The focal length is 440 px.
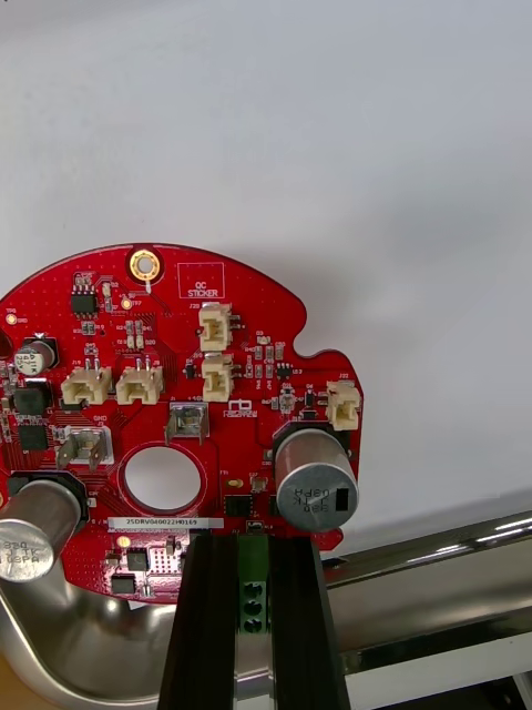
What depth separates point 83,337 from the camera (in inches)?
3.83

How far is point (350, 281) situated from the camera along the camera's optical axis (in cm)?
13.3

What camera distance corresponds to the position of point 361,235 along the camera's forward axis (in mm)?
129

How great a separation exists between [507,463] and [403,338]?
6.5 cm

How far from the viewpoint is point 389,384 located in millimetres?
144

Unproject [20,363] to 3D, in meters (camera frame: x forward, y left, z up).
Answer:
(0.095, 0.051, -0.004)

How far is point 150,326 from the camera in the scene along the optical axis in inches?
3.81

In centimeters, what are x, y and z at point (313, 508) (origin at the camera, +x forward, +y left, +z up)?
(9.2, -1.2, -3.5)

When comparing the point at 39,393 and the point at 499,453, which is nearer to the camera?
the point at 39,393

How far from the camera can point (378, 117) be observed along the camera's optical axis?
4.71 inches

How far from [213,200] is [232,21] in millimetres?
44

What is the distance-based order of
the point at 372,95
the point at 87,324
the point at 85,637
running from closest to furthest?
the point at 87,324, the point at 372,95, the point at 85,637

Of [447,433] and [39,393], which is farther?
[447,433]

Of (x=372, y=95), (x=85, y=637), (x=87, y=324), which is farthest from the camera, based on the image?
(x=85, y=637)

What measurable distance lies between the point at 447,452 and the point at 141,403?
11.1 centimetres

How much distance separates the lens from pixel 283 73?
0.115 metres

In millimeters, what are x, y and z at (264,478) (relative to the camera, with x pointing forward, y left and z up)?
(108, -2, -33)

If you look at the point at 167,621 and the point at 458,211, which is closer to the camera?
the point at 458,211

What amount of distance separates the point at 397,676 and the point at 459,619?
6.2 centimetres

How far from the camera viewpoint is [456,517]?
0.163 meters

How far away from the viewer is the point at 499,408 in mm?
150

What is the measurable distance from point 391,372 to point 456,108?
79 millimetres

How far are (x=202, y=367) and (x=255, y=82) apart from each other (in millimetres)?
78
